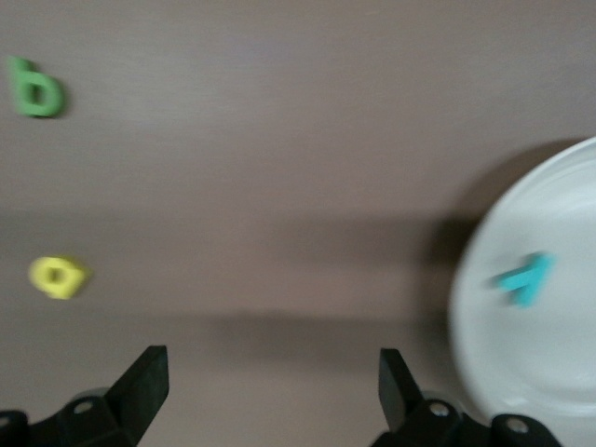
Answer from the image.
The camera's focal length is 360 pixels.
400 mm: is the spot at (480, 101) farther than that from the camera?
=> Nope
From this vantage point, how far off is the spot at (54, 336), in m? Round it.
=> Maybe 0.24 m.
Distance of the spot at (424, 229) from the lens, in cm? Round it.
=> Estimated at 22 cm.
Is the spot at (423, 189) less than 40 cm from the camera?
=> Yep
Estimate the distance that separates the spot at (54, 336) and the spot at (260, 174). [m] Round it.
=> My estimate is 0.18 m.
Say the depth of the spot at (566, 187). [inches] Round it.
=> Somewhere near 8 in.
